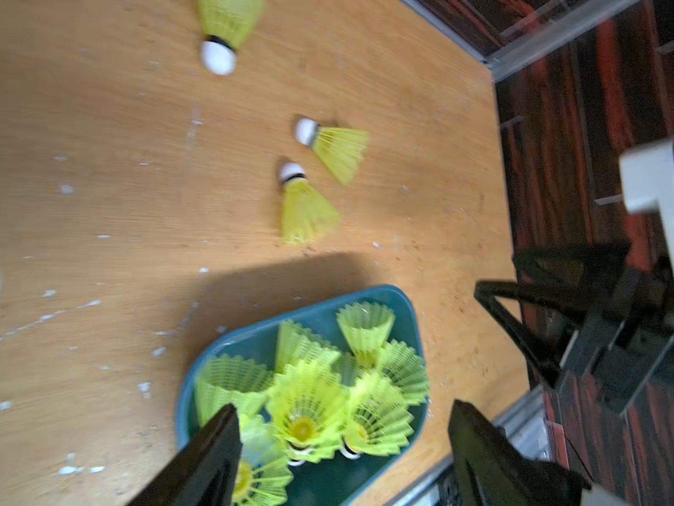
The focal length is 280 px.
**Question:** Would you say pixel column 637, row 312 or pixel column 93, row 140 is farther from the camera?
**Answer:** pixel column 93, row 140

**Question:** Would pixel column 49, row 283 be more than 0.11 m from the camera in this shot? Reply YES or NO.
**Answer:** YES

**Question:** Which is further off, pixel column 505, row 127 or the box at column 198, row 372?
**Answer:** pixel column 505, row 127

